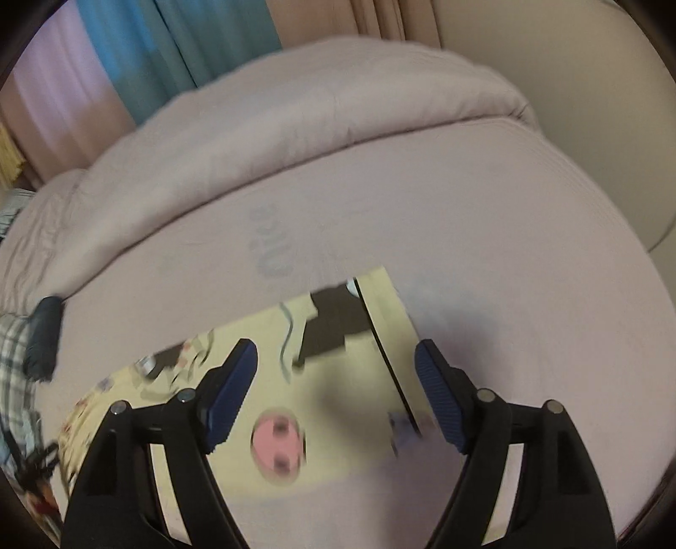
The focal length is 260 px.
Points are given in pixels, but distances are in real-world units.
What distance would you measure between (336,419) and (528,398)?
0.540 ft

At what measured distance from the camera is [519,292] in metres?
0.204

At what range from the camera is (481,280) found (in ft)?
0.724

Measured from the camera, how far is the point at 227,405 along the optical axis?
68 mm

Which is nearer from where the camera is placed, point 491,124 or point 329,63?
point 491,124

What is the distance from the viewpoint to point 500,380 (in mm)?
172

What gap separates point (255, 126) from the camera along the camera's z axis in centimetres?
34.6

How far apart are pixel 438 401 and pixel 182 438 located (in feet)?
0.273

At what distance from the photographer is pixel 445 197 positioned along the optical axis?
282 mm

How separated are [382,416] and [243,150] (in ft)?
1.298

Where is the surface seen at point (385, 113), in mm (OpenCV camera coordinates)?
(68, -251, 340)

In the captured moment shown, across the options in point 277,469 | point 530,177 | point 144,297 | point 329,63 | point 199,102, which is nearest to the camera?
point 277,469

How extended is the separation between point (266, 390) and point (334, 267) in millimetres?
139

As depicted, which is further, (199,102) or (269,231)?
(199,102)

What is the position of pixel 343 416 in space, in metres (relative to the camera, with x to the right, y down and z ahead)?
(0.001, 0.115, 0.188)

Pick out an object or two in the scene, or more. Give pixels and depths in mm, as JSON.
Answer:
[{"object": "rolled duvet", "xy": [295, 126], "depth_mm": 343}]

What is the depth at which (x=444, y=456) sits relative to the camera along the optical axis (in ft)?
0.497

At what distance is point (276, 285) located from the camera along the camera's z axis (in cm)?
27.0
